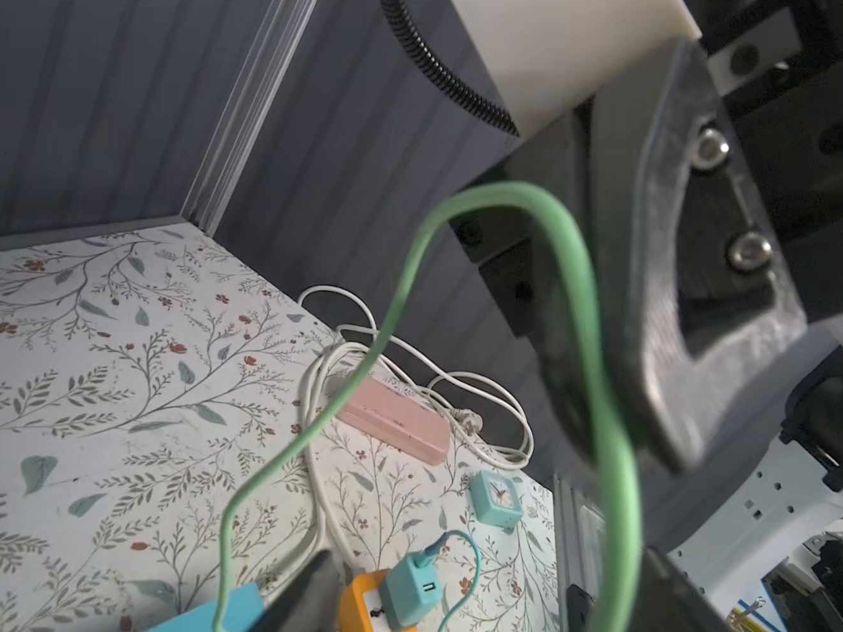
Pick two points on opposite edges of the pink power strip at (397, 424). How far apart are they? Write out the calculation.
Actual span ≈ 6.5 cm
Opposite edges: (387, 443), (411, 400)
Span in the image = √((411 - 387)² + (443 - 400)²) = 49 px
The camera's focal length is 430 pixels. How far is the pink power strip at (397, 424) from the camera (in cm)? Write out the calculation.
Depth = focal length · actual span / span in the image = 430 · 6.5 / 49 = 57.0 cm
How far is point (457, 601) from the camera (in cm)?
44.9
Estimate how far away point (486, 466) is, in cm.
66.2
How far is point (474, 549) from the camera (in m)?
0.517
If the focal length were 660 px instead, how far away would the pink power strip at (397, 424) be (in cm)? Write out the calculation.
Depth = focal length · actual span / span in the image = 660 · 6.5 / 49 = 87.6 cm
